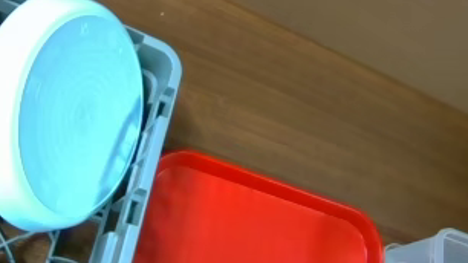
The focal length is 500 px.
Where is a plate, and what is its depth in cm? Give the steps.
Location: (63, 112)
Edges: (4, 220), (105, 7)
Apparent size = sqrt((105 - 4)^2 + (220 - 7)^2) = 236 px
Real size: about 16.6 cm
Depth = focal length * real size / apparent size = 500 * 16.6 / 236 = 35.2 cm
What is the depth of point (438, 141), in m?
0.709
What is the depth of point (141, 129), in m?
0.436
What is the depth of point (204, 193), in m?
0.519
